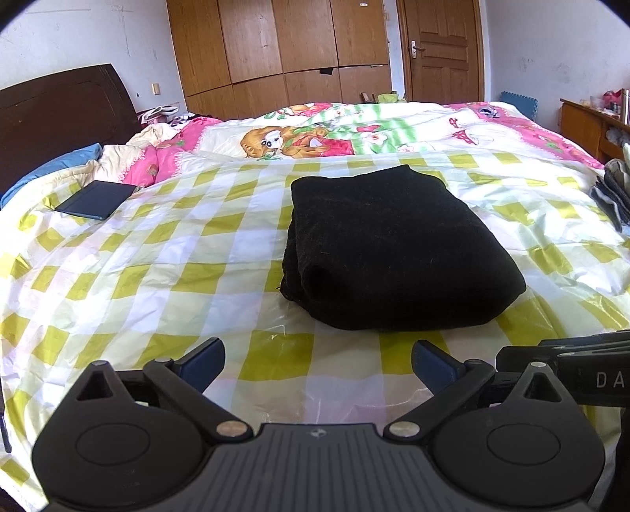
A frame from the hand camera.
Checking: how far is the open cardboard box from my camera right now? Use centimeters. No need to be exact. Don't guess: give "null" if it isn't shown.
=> null
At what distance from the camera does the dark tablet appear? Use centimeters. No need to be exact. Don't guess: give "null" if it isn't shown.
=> 59cm.
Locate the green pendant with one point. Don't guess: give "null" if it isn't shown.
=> null
